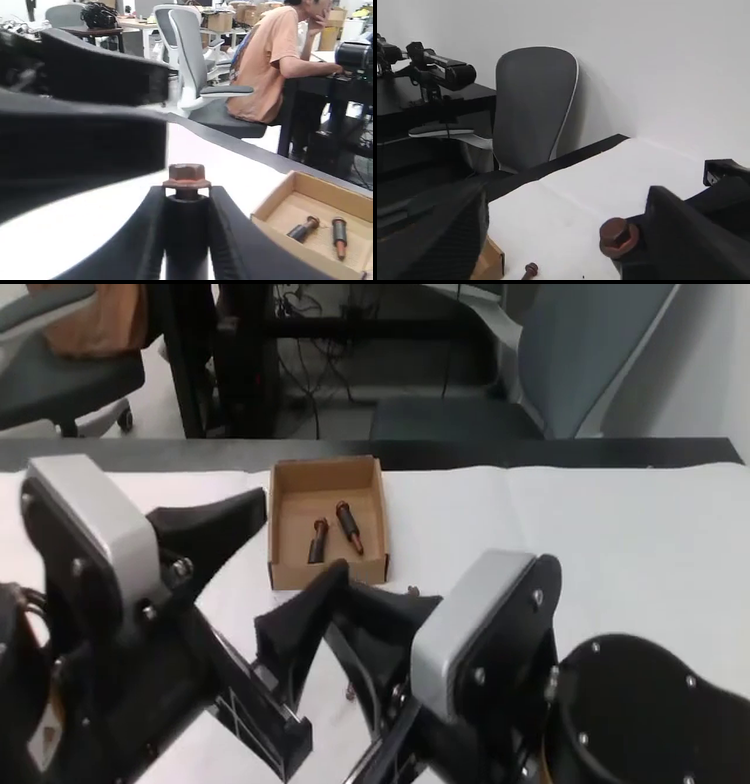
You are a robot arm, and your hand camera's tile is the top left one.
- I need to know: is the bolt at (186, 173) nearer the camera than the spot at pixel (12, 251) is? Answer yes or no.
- yes
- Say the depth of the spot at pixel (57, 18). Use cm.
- 236.4 cm
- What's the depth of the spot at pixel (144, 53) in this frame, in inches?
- 138.2 in
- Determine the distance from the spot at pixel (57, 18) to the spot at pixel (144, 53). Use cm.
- 126.8 cm
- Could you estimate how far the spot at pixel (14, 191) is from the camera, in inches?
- 3.5 in
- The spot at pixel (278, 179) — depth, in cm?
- 56.0 cm
